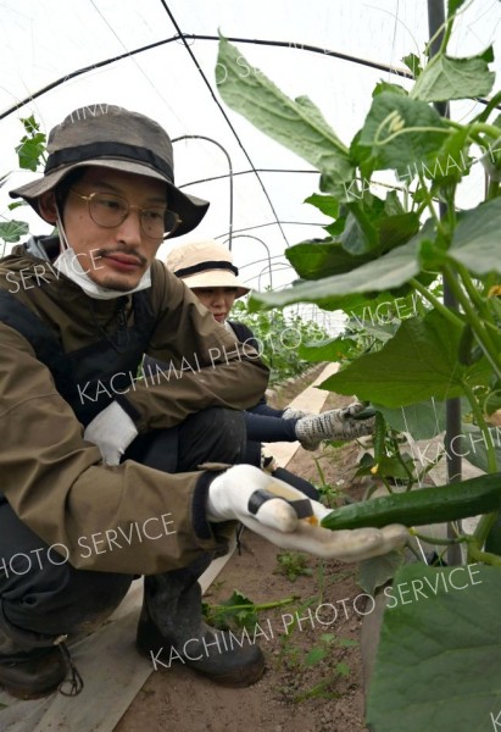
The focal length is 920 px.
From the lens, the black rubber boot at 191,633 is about 163 centimeters away.
